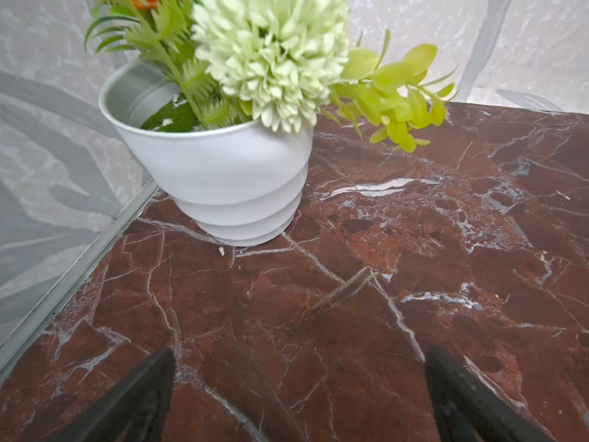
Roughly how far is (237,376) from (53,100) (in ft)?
0.926

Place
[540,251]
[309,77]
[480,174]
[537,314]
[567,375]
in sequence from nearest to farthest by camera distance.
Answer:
[309,77] < [567,375] < [537,314] < [540,251] < [480,174]

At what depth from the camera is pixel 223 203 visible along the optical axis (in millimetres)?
153

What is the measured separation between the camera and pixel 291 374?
15.7 cm

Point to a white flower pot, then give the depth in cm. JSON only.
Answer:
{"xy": [226, 172], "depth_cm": 13.2}

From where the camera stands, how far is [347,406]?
0.145 m

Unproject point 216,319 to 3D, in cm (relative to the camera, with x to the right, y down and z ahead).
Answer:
(-5.5, 6.6, 18.0)

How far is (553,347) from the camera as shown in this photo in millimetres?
155

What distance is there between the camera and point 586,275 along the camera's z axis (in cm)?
18.2

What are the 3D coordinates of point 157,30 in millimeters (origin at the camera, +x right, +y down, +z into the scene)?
(-56, -73, 102)

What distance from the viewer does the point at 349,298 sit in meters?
0.183

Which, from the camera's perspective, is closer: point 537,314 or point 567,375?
point 567,375

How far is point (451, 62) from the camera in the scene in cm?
34.1

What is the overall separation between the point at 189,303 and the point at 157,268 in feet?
0.148

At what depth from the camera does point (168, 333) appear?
0.579 feet

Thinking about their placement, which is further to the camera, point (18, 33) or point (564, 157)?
point (564, 157)

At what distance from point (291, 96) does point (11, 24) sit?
0.880 ft

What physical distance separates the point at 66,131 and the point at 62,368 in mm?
204
